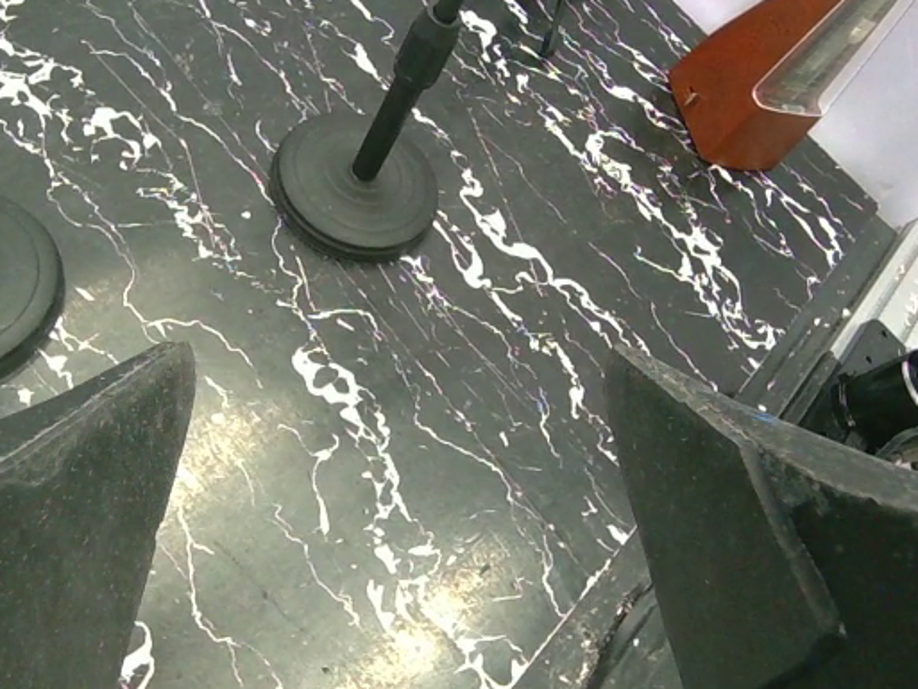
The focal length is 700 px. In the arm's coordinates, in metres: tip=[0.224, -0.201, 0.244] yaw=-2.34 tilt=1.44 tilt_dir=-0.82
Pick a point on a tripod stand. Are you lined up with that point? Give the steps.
Tripod stand: pixel (351, 188)
Spot straight below the gripper: (229, 554)
Error right in the picture ≈ 0.041 m
Error up in the picture ≈ 0.212 m
Picture right, in the arm's axes = (cos(yaw), sin(yaw)) = (cos(-2.34), sin(-2.34)) = (-0.696, -0.718)
Picture up, in the arm's axes = (-sin(yaw), cos(yaw)) = (0.718, -0.696)
Move = error right · picture right + error up · picture up = 0.041 · (-0.696, -0.718) + 0.212 · (0.718, -0.696) = (0.124, -0.177) m
Target = tip + move = (0.224, -0.201) + (0.124, -0.177) = (0.348, -0.378) m
Distance to move = √(0.124² + (-0.177)²) = 0.216 m
Lined up (within 0.02 m)? 0.216 ≥ 0.02, so no
